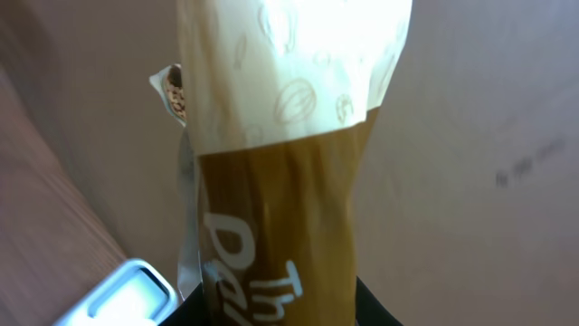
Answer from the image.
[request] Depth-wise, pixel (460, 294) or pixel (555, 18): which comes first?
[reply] Pixel (555, 18).
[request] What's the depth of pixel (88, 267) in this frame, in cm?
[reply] 42.1 cm.
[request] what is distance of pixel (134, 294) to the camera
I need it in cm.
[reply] 36.6 cm.
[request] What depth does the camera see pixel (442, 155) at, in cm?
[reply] 33.7 cm.
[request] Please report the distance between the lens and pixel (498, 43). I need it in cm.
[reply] 31.0 cm.
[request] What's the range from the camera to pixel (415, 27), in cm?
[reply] 33.2 cm.
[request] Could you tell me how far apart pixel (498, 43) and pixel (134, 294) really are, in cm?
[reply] 51.4 cm.
